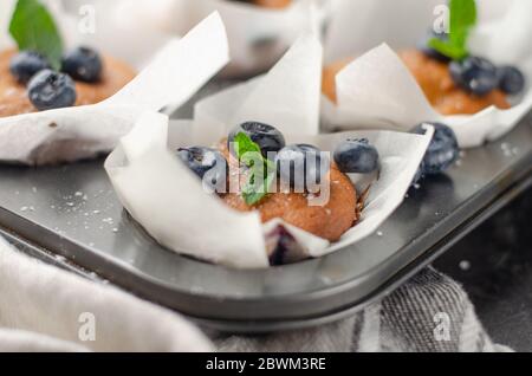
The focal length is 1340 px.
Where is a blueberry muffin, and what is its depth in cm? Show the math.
Pixel: (286, 179)
Endpoints: (177, 153), (362, 195)
Apparent span = √((362 - 177)² + (195 - 153)²) = 190 px
True span ≈ 5.6 cm
Distance from the camera = focal length × true span / apparent span = 1340 × 5.6 / 190 = 39.5 cm
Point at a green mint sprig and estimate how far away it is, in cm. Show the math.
Pixel: (255, 169)
Endpoints: (245, 134), (261, 199)
Apparent span = √((261 - 245)² + (199 - 134)²) = 67 px
True span ≈ 2.0 cm
Distance from the camera = focal length × true span / apparent span = 1340 × 2.0 / 67 = 40.0 cm
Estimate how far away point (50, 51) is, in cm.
47.1
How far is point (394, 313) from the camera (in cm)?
39.0
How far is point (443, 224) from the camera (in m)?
0.407
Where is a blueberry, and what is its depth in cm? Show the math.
Pixel: (260, 136)
Endpoints: (234, 129), (285, 144)
Apparent span = √((285 - 234)² + (144 - 129)²) = 53 px
True span ≈ 1.6 cm
Distance from the camera = focal length × true span / apparent span = 1340 × 1.6 / 53 = 40.5 cm
